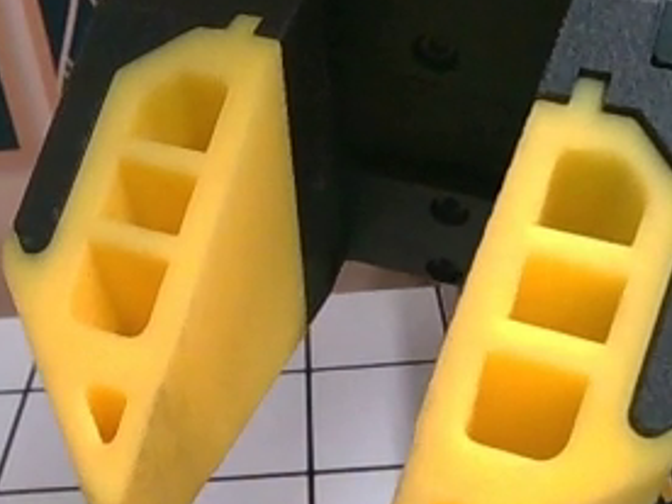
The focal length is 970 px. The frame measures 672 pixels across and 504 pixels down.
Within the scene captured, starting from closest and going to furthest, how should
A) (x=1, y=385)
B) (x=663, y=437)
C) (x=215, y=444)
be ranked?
(x=663, y=437), (x=215, y=444), (x=1, y=385)

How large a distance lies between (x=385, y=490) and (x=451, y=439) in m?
0.484

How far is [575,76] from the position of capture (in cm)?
11.2

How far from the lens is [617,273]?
0.102m

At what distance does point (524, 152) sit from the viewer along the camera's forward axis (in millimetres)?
109

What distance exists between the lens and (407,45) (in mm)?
140

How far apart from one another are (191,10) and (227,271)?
3.4cm

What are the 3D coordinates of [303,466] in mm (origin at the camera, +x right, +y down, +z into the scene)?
(-21, 133, 588)

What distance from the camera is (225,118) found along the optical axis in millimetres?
117

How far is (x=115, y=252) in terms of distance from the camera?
11.3 centimetres

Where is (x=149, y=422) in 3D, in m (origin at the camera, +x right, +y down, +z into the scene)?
(-0.021, 0.019, 0.104)

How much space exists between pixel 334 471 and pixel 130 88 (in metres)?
0.488

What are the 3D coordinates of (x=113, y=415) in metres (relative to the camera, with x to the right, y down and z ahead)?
(-0.025, 0.019, 0.108)

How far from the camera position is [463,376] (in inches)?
3.96

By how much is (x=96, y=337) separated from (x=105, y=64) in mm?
36

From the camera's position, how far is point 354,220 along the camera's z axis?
16.7 centimetres

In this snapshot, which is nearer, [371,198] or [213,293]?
[213,293]

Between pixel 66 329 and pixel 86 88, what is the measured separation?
0.104ft

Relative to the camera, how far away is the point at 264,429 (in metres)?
0.619

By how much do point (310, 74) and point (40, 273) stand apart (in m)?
0.047

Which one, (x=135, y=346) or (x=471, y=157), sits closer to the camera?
(x=135, y=346)

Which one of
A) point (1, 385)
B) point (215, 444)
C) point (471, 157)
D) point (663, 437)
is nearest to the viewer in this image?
point (663, 437)

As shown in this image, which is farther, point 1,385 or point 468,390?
point 1,385
